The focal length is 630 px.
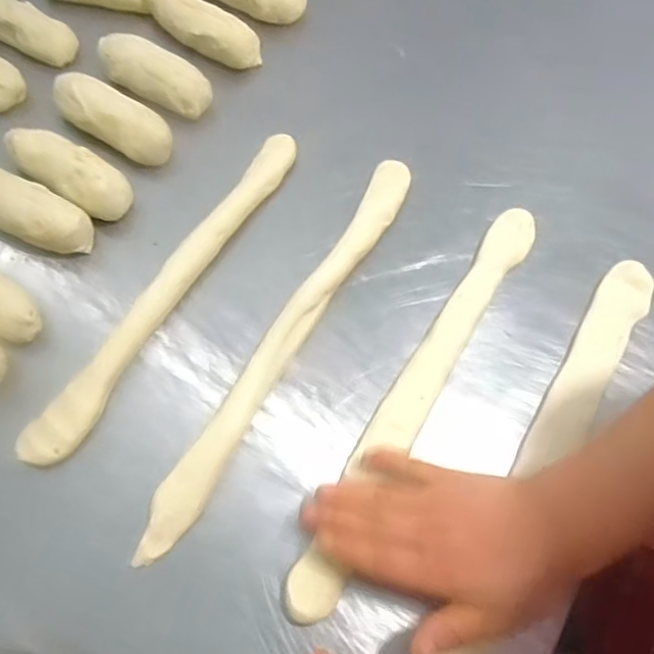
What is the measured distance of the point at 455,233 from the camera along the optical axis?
57.2 centimetres

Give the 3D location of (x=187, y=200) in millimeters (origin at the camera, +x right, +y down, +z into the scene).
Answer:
(-129, -116, 580)

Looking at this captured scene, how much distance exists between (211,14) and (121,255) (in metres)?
0.264

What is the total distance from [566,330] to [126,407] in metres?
0.359

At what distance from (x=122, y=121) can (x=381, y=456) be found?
0.371 metres

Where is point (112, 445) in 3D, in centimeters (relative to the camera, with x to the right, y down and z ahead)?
(-15.7, 8.7, 45.2)

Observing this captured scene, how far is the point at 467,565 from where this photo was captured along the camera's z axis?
1.242ft

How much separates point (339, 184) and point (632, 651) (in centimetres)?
50.1

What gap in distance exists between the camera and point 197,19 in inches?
24.54

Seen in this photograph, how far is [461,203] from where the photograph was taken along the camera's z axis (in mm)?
586

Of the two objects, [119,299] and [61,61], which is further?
[61,61]

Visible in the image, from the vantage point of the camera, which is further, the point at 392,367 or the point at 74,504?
the point at 392,367

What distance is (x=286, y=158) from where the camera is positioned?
578mm

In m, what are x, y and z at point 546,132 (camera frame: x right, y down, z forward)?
(0.208, -0.184, 0.623)

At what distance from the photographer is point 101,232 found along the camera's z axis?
551 millimetres

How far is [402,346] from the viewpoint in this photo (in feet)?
1.695

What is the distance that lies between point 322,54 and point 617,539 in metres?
0.506

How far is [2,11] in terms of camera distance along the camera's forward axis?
630 millimetres

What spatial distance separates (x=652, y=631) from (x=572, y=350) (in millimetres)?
269

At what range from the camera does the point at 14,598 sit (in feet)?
1.348

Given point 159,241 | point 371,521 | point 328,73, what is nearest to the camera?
point 371,521

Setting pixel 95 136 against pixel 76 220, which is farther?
pixel 95 136

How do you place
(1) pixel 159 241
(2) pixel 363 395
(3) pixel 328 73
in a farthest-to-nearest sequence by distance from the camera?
1. (3) pixel 328 73
2. (1) pixel 159 241
3. (2) pixel 363 395
